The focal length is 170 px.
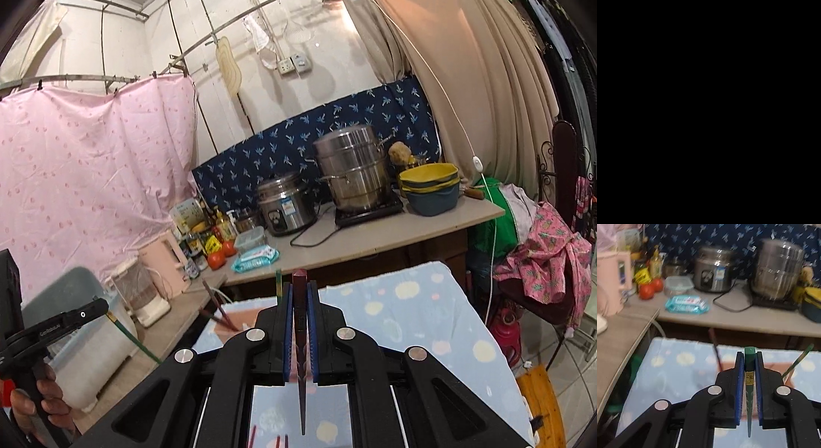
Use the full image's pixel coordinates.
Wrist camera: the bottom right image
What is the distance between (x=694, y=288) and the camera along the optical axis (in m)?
1.03

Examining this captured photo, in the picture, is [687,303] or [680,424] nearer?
[680,424]

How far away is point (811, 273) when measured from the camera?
896 mm

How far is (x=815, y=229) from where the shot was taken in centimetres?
89.5

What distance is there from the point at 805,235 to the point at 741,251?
496mm

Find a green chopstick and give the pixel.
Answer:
(749, 393)

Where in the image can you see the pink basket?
[777, 365]

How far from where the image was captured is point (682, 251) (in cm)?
115.9

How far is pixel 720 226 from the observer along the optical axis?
1.00 m

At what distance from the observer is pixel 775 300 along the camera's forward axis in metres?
0.90

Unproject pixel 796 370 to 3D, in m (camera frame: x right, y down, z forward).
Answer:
(0.305, 0.133, 0.557)

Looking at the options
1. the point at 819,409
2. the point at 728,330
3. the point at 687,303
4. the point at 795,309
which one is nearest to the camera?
the point at 819,409

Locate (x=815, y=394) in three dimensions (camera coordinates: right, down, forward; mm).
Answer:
(329, 203, 464)

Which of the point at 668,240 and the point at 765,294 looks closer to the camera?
the point at 765,294

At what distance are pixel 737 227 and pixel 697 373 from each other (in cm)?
97.6

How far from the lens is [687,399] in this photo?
1.455 feet

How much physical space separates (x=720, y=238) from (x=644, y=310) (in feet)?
2.42

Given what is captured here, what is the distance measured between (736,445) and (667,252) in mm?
1260

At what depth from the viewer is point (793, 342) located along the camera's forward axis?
36.26 inches
